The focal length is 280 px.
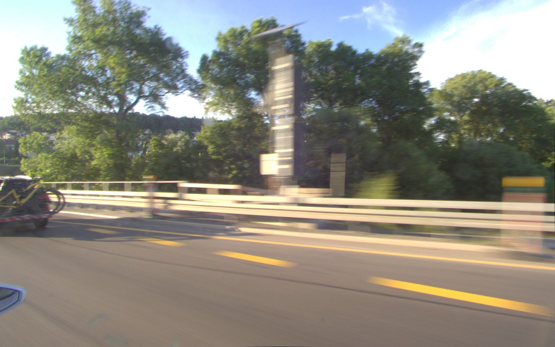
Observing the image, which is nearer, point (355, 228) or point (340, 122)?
point (355, 228)

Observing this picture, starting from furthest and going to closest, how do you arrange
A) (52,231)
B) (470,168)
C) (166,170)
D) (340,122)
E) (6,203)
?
1. (470,168)
2. (340,122)
3. (166,170)
4. (52,231)
5. (6,203)

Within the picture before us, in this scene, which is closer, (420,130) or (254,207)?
(254,207)

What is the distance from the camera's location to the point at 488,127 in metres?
70.0

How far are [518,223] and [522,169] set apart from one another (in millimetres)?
54769

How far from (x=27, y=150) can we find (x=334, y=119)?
40129 millimetres

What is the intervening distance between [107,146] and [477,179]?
190ft

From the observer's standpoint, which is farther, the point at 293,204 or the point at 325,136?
the point at 325,136

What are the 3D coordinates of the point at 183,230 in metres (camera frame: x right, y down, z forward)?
(-2.72, 1.43, 8.18)

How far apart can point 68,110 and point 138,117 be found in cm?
797

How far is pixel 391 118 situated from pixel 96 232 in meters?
55.4

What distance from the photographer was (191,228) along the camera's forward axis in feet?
27.9

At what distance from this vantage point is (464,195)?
51982mm

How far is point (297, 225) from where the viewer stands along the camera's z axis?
26.9ft

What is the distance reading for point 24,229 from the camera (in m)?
8.51

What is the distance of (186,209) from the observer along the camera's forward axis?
959 cm

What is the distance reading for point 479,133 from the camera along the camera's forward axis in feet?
242

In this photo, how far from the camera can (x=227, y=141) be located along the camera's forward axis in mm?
40380

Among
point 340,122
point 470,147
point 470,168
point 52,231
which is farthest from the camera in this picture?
point 470,147

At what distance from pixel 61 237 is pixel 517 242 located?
11.2m

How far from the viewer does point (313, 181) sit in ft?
121

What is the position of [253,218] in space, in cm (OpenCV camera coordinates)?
(-76, 123, 909)

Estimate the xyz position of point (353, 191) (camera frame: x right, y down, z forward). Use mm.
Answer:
(9867, 1617, 37110)
